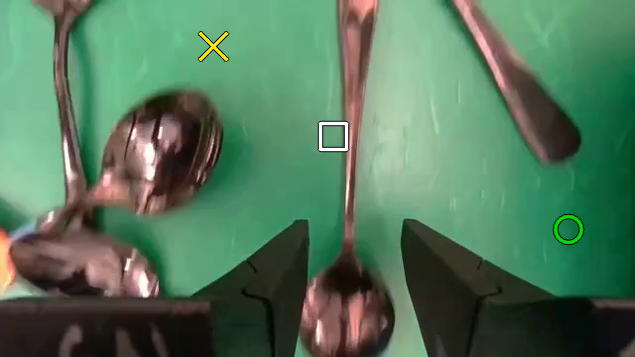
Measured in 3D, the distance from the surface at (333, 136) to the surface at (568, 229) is 109 mm.
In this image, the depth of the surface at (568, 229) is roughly 138 mm.
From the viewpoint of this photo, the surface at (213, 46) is 137 mm away.
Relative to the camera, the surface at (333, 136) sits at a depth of 139 mm.
